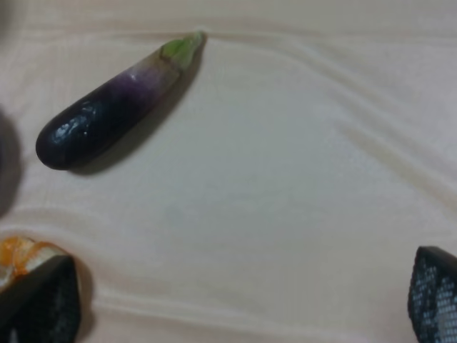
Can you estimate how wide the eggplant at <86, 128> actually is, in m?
0.04 m
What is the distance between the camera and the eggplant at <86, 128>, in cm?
35 cm
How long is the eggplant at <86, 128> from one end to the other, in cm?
17 cm
